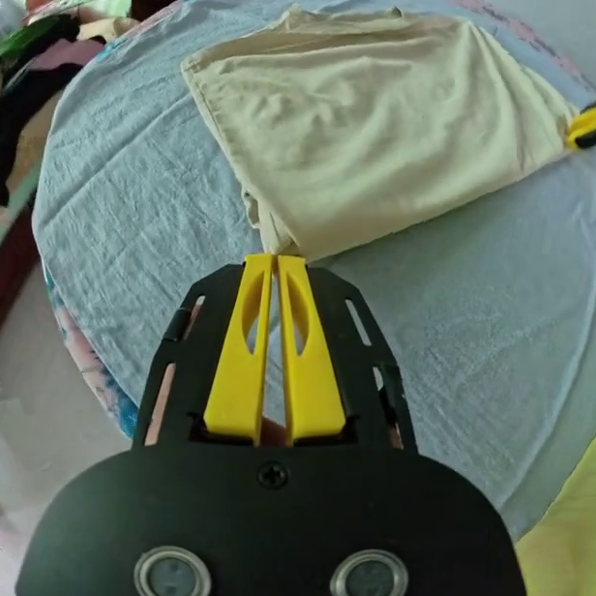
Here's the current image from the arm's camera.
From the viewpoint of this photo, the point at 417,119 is 11.6in away.
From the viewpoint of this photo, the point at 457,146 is 11.3in away.
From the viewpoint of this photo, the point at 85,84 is 12.4in away.
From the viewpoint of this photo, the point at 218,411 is 2.6in away.
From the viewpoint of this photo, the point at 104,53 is 13.7in away.
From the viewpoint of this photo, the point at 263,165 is 9.8in away.
